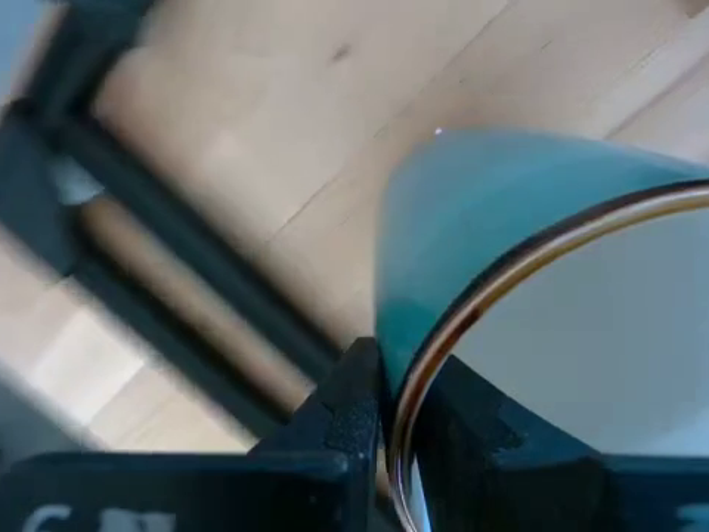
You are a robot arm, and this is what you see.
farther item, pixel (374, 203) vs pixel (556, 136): Pixel (374, 203).
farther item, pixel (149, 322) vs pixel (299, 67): Pixel (149, 322).
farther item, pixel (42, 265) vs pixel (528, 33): Pixel (42, 265).
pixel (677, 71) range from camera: 0.171 m.
